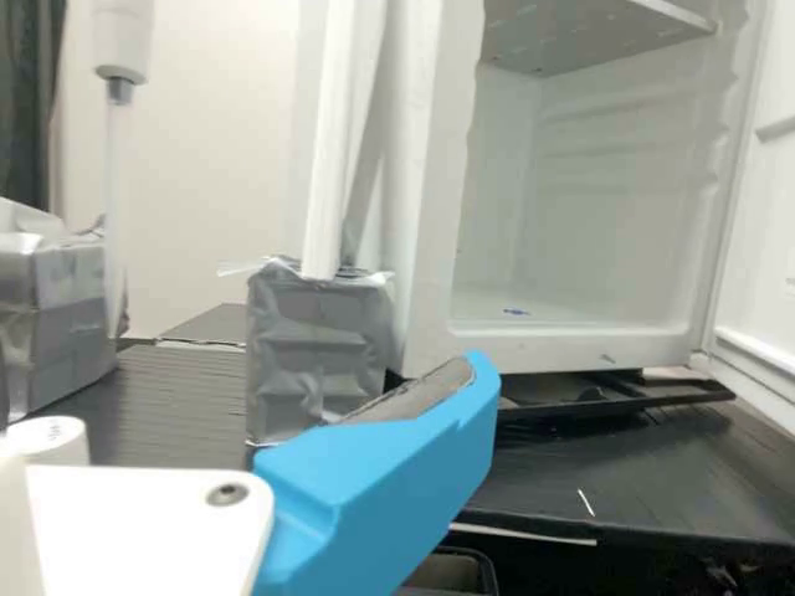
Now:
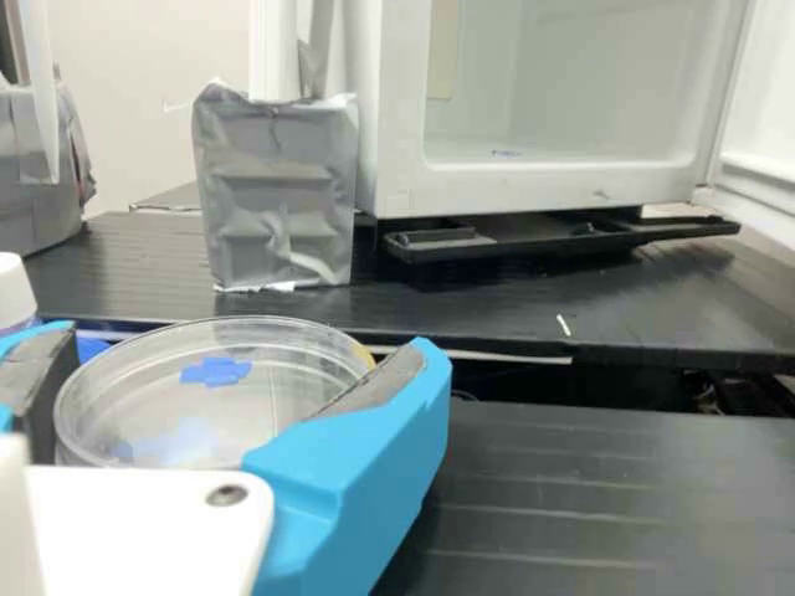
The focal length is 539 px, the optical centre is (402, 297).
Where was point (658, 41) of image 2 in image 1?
[651, 221]
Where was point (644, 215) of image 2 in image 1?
[645, 374]
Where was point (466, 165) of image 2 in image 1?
[486, 331]
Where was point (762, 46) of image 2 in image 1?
[746, 240]
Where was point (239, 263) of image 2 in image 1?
[273, 420]
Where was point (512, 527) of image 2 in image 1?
out of view
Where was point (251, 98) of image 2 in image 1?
[303, 276]
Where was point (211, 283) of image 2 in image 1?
[243, 437]
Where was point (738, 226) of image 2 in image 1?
[734, 394]
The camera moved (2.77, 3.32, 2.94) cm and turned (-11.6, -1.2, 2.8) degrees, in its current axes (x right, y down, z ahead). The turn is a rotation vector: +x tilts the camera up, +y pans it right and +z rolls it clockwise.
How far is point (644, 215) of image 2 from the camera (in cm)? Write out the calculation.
Same point in image 1: (645, 374)
Lens distortion: small
Corrected for the turn = (645, 374) rotated by (11.6, 1.2, -2.8) degrees = (658, 252)
Shift in y = 252 - 215 = 37 px
Pixels from centre = 252 - 297 = -45 px
Depth = (focal length * move down - pixels from centre * move ahead) / shift = (539 * 3.32 - (-45) * 2.94) / 37 = (1789.48 - (-132.3)) / 37 = 1921.78 / 37 = 51.9 cm
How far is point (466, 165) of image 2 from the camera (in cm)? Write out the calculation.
Same point in image 1: (486, 331)
Lens distortion: small
Corrected for the turn = (486, 331) rotated by (11.6, 1.2, -2.8) degrees = (497, 217)
Shift in y = 217 - 165 = 52 px
Pixels from centre = 217 - 297 = -80 px
Depth = (focal length * move down - pixels from centre * move ahead) / shift = (539 * 3.32 - (-80) * 2.94) / 52 = (1789.48 - (-235.2)) / 52 = 2024.68 / 52 = 38.9 cm
